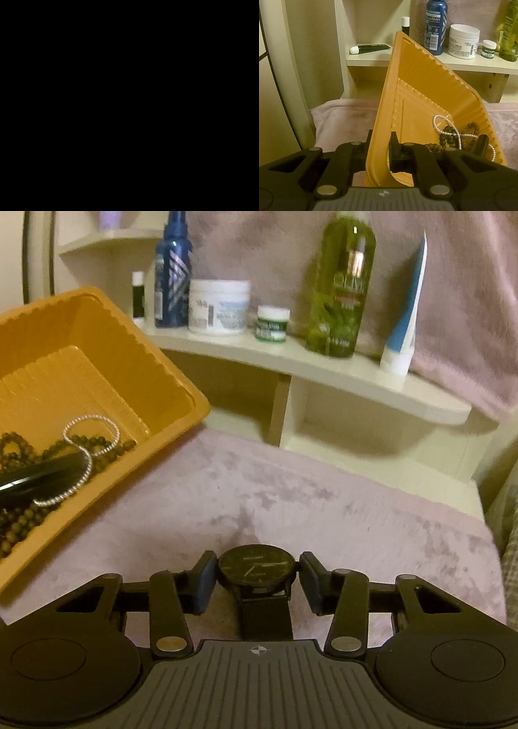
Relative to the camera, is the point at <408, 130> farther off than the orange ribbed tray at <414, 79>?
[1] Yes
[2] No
2
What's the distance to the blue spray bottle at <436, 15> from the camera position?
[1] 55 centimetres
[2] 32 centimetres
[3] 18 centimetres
2
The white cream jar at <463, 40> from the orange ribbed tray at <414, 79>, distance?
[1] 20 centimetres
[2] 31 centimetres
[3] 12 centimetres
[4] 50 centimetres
3
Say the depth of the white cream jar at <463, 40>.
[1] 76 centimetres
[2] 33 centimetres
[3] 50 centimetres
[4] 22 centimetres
2
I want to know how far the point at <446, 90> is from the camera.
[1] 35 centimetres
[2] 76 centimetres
1
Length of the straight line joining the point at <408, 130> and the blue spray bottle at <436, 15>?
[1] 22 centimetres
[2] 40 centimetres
1
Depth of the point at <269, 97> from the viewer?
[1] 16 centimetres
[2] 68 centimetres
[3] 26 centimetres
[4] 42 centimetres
4
